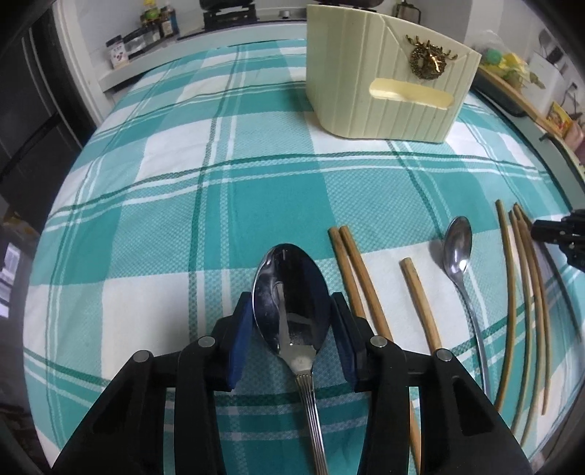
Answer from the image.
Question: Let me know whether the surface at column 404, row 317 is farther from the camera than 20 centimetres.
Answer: No.

